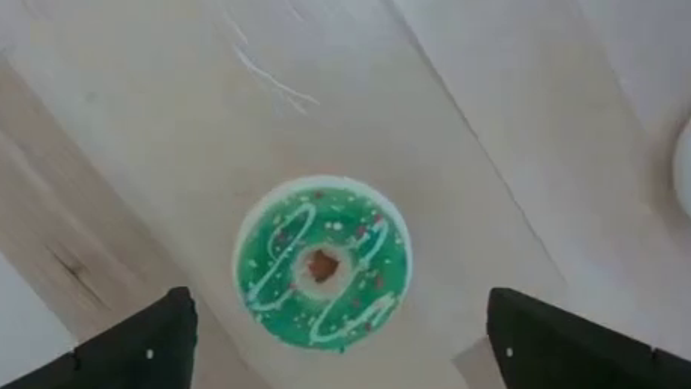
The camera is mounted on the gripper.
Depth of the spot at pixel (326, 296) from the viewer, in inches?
5.0 in
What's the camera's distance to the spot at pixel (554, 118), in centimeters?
15.2 cm
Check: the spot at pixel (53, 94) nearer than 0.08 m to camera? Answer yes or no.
no
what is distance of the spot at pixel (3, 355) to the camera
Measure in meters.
0.137 m
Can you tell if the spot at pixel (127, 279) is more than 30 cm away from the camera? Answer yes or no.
no
